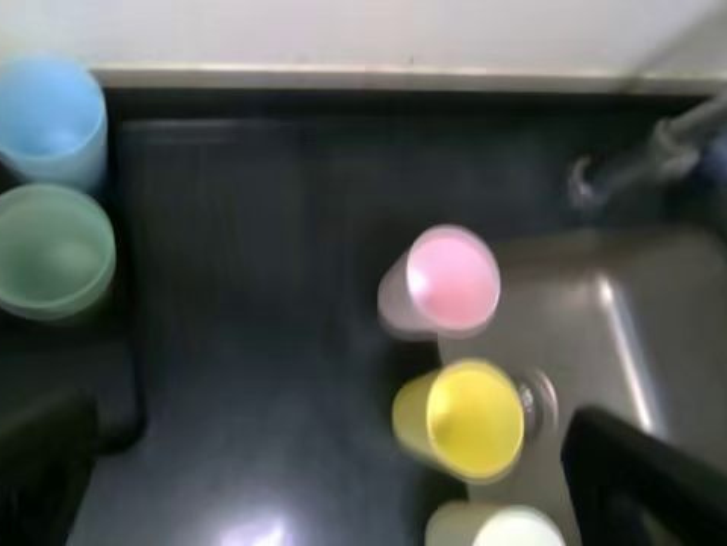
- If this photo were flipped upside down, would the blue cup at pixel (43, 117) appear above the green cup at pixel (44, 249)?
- no
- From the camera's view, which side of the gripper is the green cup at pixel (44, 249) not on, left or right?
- right
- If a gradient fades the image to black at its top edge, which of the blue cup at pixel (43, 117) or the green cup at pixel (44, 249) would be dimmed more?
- the blue cup
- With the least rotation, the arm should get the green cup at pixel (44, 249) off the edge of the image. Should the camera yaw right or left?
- right
